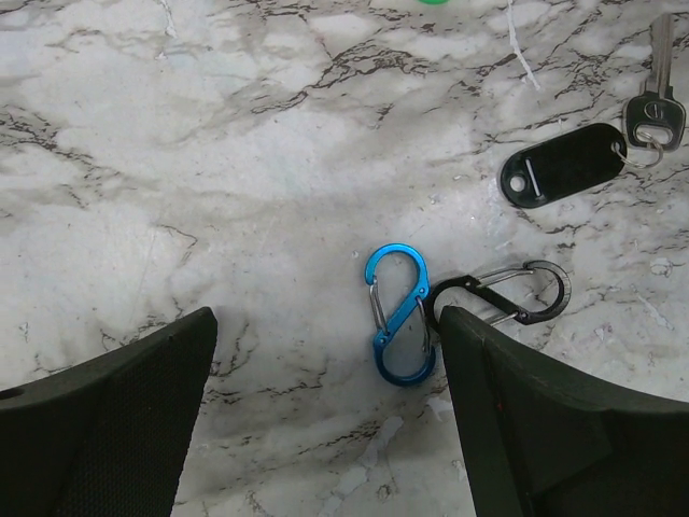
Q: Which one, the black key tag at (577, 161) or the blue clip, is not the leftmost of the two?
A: the black key tag
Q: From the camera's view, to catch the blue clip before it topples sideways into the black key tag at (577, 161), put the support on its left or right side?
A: right
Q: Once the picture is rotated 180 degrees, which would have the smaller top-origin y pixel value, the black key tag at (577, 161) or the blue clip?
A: the blue clip
